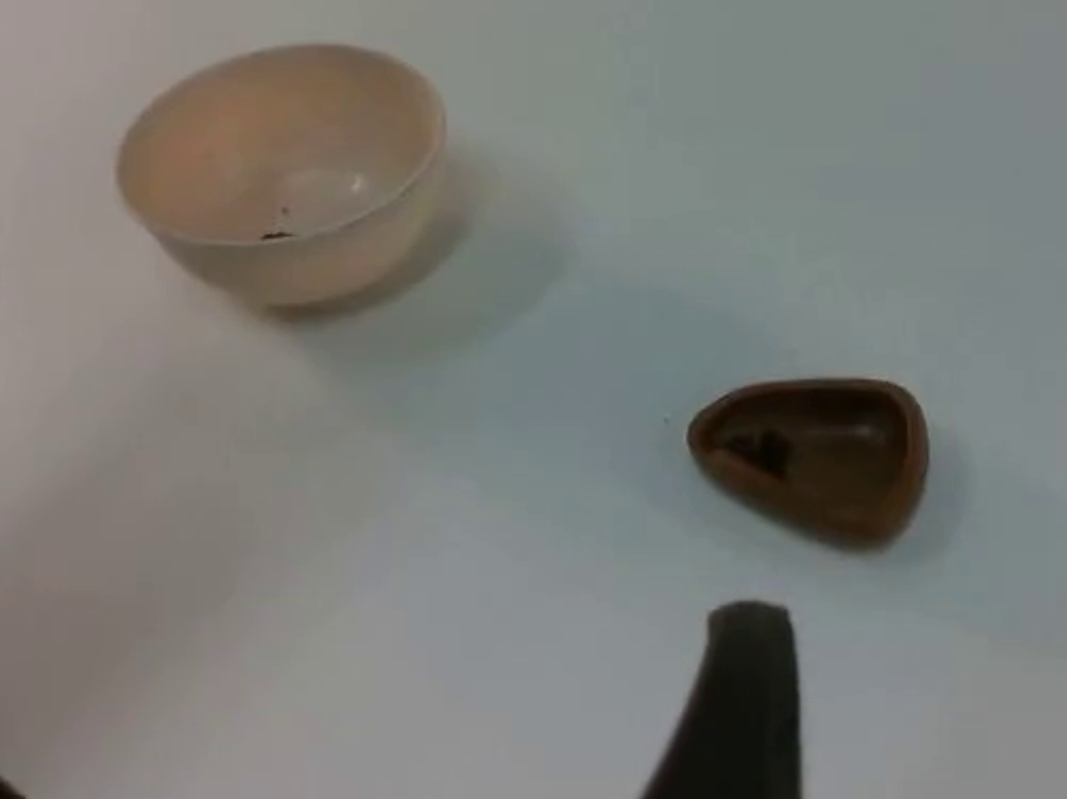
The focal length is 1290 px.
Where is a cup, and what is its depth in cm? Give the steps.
Location: (814, 459)
Edge pixels: (697, 464), (927, 464)
Span in pixels = 927 − 697 = 230 px
Real span ≈ 8.9 cm
Distance = focal length × real span ÷ span in pixels = 1290 × 8.9 ÷ 230 = 49.9 cm
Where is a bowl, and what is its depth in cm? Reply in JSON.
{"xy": [284, 173], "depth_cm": 65.5}
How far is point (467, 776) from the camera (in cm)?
44.3
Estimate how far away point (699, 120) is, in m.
0.70
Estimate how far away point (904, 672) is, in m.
0.46
